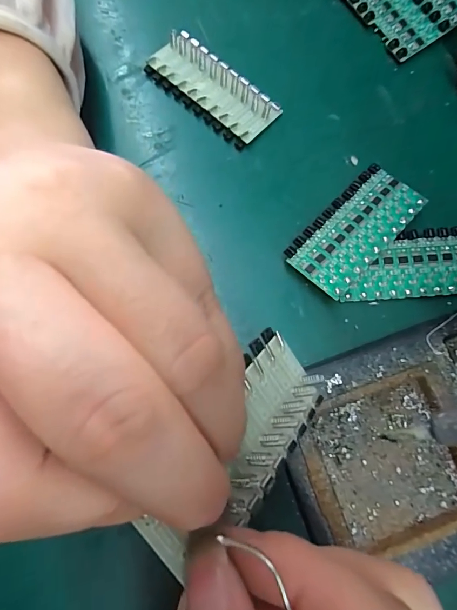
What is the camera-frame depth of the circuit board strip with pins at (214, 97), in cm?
22.2
